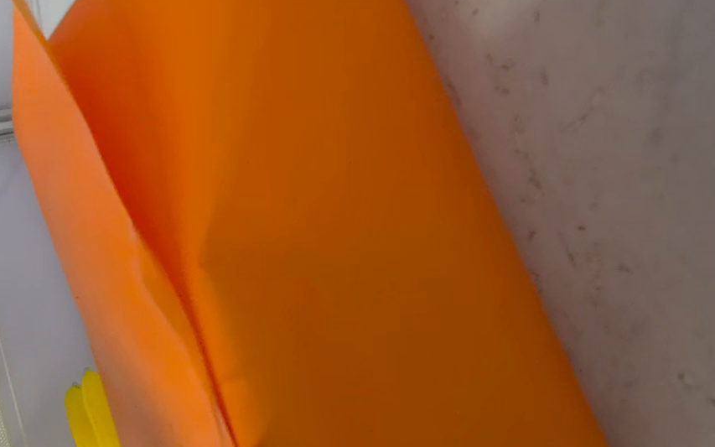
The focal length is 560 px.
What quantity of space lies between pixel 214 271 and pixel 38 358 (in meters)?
0.677

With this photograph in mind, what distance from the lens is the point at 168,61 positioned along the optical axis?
106mm

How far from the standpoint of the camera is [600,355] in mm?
130

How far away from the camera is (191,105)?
0.335 feet

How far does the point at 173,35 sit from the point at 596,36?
0.255 feet

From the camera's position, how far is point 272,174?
0.332ft

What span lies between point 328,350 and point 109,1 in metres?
0.084

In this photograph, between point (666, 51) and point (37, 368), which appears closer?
point (666, 51)

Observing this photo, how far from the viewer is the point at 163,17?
0.108 meters

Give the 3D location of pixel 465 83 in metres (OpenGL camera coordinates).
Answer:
(0.023, 0.030, -0.138)

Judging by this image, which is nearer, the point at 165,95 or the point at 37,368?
the point at 165,95

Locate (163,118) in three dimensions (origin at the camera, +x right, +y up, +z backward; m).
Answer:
(-0.037, 0.019, -0.103)

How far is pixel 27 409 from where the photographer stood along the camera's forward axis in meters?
0.614

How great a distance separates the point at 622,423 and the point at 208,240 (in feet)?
0.302

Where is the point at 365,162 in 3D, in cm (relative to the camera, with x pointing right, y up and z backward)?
(0.0, 1.1, -10.8)

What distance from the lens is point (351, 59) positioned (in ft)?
0.371

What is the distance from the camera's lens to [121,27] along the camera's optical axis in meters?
0.112

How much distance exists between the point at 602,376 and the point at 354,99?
74mm

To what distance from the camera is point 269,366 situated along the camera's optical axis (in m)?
0.094
